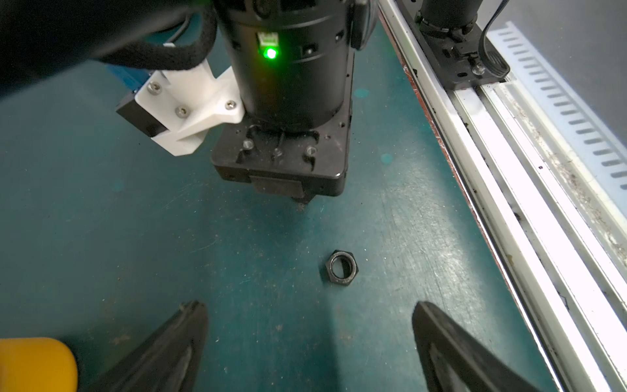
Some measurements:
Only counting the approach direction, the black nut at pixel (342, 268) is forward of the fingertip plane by 2.8 in.
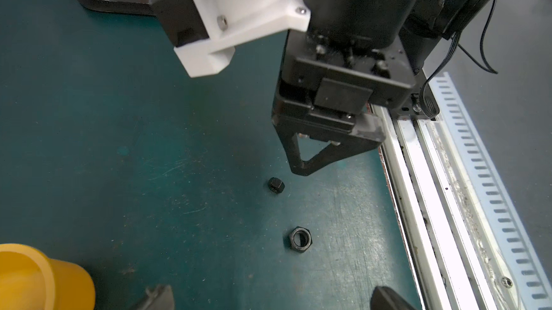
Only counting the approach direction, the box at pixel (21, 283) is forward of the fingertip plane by 3.2 in.
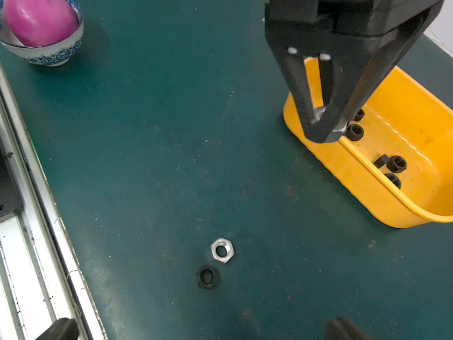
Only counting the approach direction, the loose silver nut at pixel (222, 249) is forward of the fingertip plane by 6.9 in.
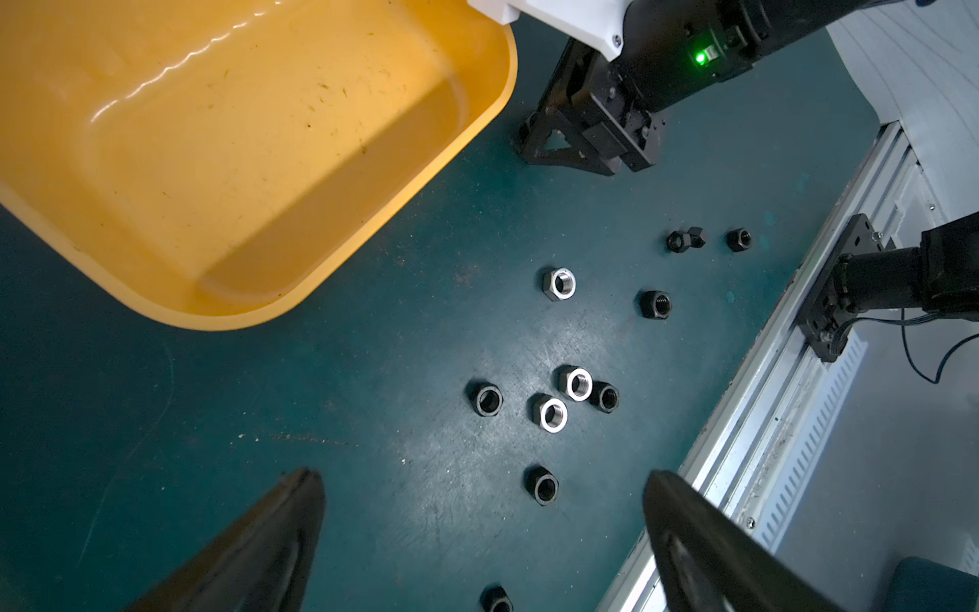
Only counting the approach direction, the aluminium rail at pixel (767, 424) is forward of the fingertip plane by 8.0 in.
